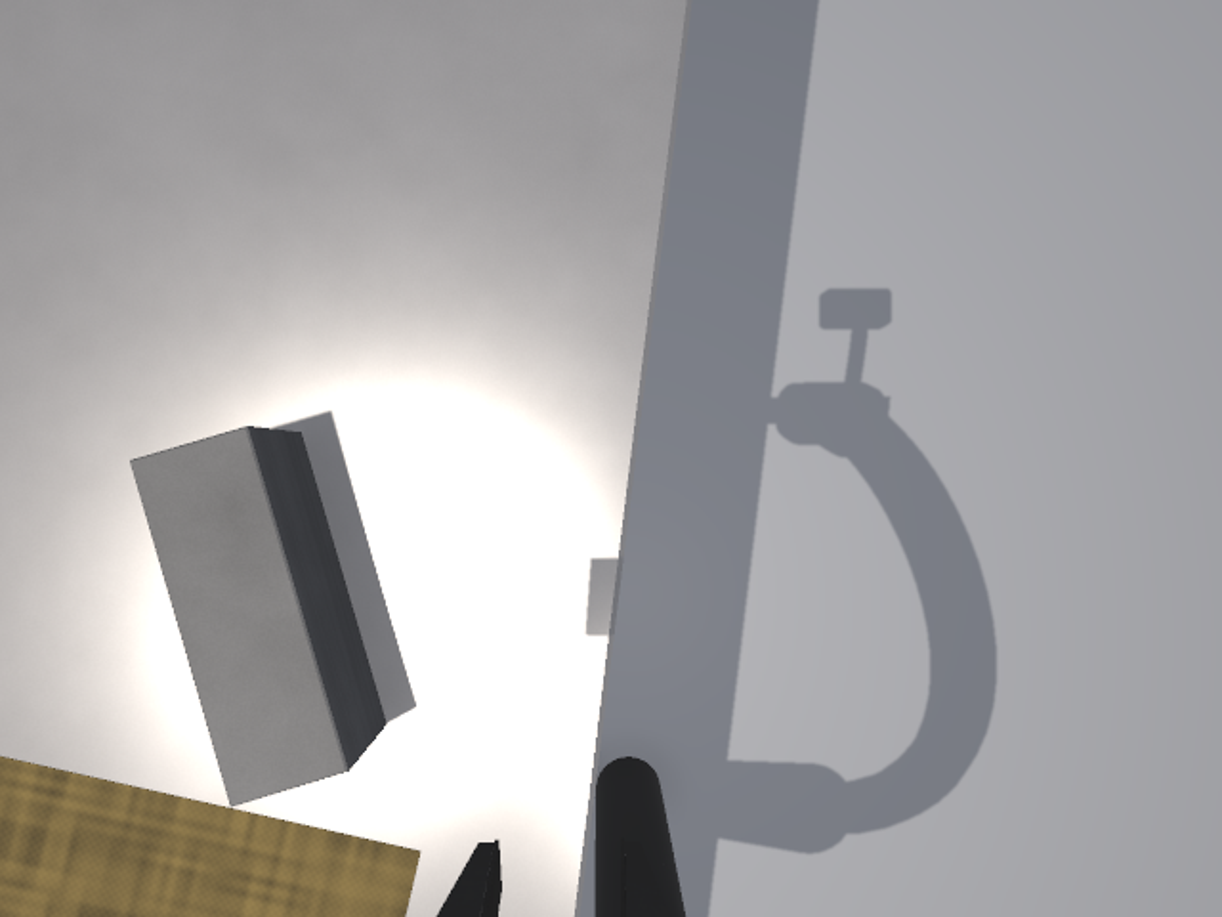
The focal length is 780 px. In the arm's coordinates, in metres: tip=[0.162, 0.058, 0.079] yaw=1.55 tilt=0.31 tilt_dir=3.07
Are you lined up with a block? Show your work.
Block: pixel (260, 608)
Where the gripper would land: (582, 635)
Offset right in the picture ~ -0.093 m
Offset up in the picture ~ 0.018 m
Picture right, in the arm's axes = (cos(yaw), sin(yaw)) = (cos(1.55), sin(1.55)) = (0.021, 1.000)
Picture up, in the arm's axes = (-sin(yaw), cos(yaw)) = (-1.000, 0.021)
Move = offset right * picture right + offset up * picture up = -0.093 * (0.021, 1.000) + 0.018 * (-1.000, 0.021) = (-0.020, -0.093) m
Target = tip + move = (0.162, 0.058) + (-0.020, -0.093) = (0.142, -0.035) m
Length of the move = sqrt((-0.020)**2 + (-0.093)**2) = 0.095 m
Lined up (within 0.02 m)? 0.095 >= 0.02, so no
